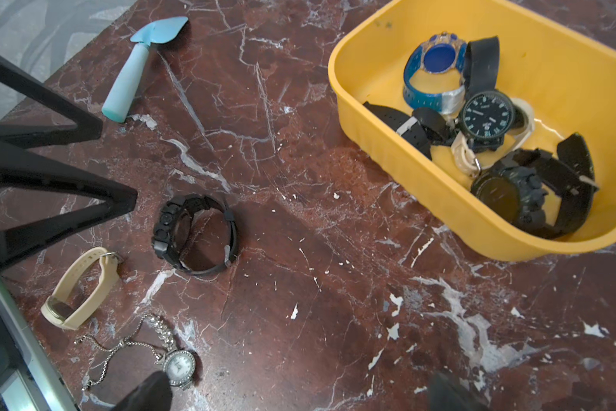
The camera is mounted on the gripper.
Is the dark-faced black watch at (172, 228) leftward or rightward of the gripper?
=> left
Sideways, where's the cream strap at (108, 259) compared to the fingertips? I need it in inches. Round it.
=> left: 7 inches
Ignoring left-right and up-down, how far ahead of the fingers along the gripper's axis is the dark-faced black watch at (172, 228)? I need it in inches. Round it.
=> about 6 inches
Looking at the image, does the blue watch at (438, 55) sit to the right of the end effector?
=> yes
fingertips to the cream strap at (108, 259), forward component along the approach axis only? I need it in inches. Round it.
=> about 6 inches
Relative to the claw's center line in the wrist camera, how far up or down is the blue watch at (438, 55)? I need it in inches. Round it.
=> up: 5 inches
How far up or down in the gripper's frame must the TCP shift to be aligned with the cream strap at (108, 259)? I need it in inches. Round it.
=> down: 2 inches
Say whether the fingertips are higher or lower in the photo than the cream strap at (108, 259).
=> lower
